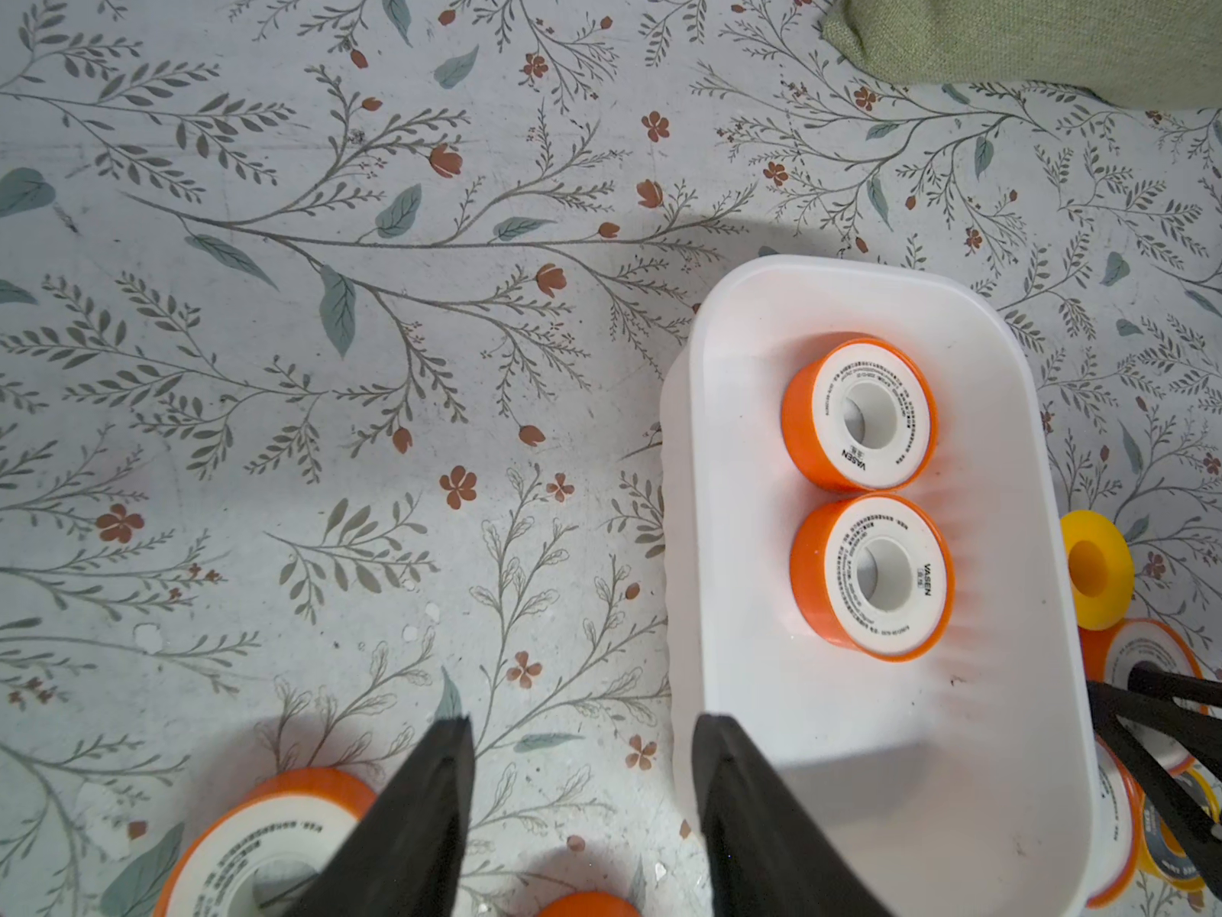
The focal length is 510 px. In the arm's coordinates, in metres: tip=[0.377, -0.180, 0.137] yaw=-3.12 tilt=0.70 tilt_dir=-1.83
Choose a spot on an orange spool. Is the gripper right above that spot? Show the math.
Orange spool: pixel (858, 415)
Spot straight below the gripper: (531, 641)
Error right in the picture ≈ 0.158 m
Error up in the picture ≈ 0.097 m
Picture right, in the arm's axes = (cos(yaw), sin(yaw)) = (cos(-3.12), sin(-3.12)) = (-1.000, -0.022)
Picture up, in the arm's axes = (-sin(yaw), cos(yaw)) = (0.022, -1.000)
Move = error right × picture right + error up × picture up = 0.158 × (-1.000, -0.022) + 0.097 × (0.022, -1.000) = (-0.156, -0.100) m
New position = tip + move = (0.377, -0.180) + (-0.156, -0.100) = (0.221, -0.280) m
Distance to move = √((-0.156)² + (-0.100)²) = 0.185 m
Lined up (within 0.02 m)? 0.185 ≥ 0.02, so no
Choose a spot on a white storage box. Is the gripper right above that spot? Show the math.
White storage box: pixel (935, 756)
Spot straight below the gripper: (531, 641)
Error right in the picture ≈ 0.191 m
Error up in the picture ≈ -0.055 m
Picture right, in the arm's axes = (cos(yaw), sin(yaw)) = (cos(-3.12), sin(-3.12)) = (-1.000, -0.022)
Picture up, in the arm's axes = (-sin(yaw), cos(yaw)) = (0.022, -1.000)
Move = error right × picture right + error up × picture up = 0.191 × (-1.000, -0.022) + (-0.055) × (0.022, -1.000) = (-0.192, 0.051) m
New position = tip + move = (0.377, -0.180) + (-0.192, 0.051) = (0.185, -0.129) m
Distance to move = √((-0.192)² + 0.051²) = 0.199 m
Lined up (within 0.02 m)? 0.199 ≥ 0.02, so no
